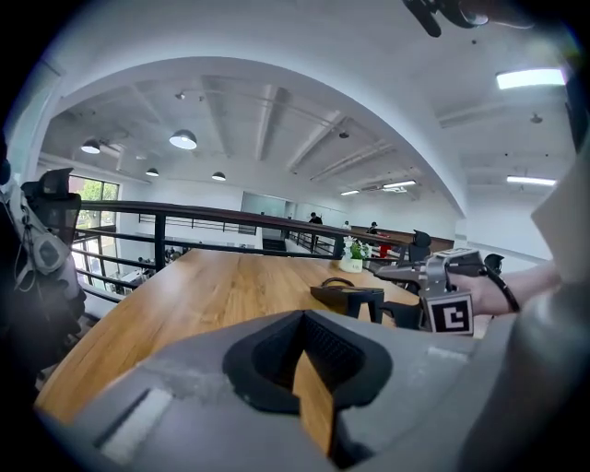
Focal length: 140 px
Distance of the telephone at (348, 298) from the lens, in centimetres? Digits only.
=> 26.2
I need the actual distance from the spot at pixel (234, 284) to the telephone at (348, 298), not the on-screen one. Report lengths in centimetres. Digits only.
=> 34.3
What's nearer the camera in this picture, the spot at pixel (275, 132) or the spot at pixel (299, 196)?
=> spot at pixel (275, 132)
Which has the larger depth value, the spot at pixel (267, 114) or the spot at pixel (234, 284)?
=> spot at pixel (267, 114)
What depth would a depth sensor at the camera report for the spot at pixel (361, 271), in centimetres? Digits only.
=> 77.3
What depth does the camera see the spot at pixel (192, 322) at, in centimetres? Digits only.
=> 21.8
depth from camera for the spot at pixel (382, 241)
Report lengths in centimetres. Digits only.
=> 121.6
